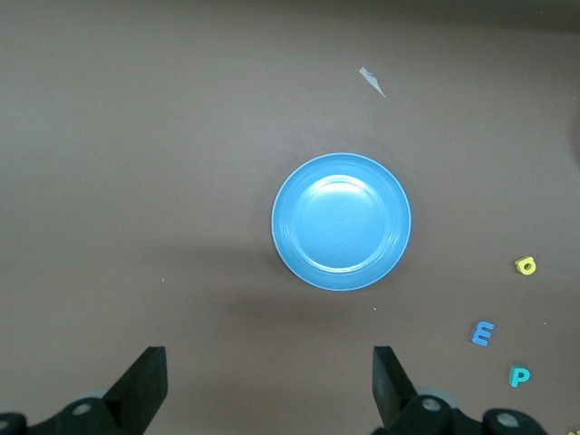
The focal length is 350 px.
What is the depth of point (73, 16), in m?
0.50
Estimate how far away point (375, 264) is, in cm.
51.6
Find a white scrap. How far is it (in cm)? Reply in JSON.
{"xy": [363, 72], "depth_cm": 50.4}
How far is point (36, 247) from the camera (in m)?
0.53
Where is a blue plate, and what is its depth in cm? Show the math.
Pixel: (341, 212)
Edges: (272, 222), (410, 222)
Size in the image = 410 - 272 = 138 px
True size ≈ 19.8 cm
Depth = focal length * true size / size in the image = 350 * 19.8 / 138 = 50.2 cm
